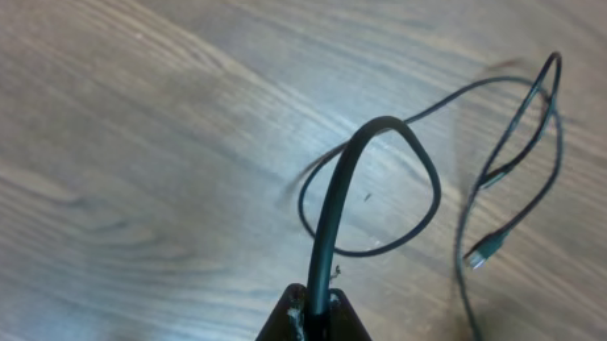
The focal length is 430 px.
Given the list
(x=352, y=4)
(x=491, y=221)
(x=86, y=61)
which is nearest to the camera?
(x=86, y=61)

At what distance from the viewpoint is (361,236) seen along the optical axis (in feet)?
1.285

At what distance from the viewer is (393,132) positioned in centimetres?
39.1

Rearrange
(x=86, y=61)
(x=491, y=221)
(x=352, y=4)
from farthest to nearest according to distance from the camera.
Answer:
(x=491, y=221)
(x=352, y=4)
(x=86, y=61)

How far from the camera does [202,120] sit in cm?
36.7

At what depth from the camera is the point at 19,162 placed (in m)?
0.349

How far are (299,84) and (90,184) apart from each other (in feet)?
0.633

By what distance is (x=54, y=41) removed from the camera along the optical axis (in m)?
0.348

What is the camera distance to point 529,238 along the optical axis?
0.417 metres

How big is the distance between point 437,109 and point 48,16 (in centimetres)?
34.2

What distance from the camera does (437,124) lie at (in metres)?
0.397

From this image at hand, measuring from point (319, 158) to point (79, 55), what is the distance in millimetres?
215

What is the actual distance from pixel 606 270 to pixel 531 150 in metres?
0.154

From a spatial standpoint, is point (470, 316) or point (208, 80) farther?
point (470, 316)

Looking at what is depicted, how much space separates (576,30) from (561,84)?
58 millimetres

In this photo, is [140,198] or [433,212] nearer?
[140,198]

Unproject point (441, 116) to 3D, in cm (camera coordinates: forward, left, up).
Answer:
(39.7, -13.1, 5.1)

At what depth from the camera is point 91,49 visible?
352mm

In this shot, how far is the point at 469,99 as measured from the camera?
401 mm

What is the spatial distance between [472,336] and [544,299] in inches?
3.36

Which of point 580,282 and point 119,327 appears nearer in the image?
point 119,327

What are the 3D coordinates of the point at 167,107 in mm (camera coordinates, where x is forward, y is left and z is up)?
(362, 113, 53)

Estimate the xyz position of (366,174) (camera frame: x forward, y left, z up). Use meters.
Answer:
(0.389, -0.058, -0.003)
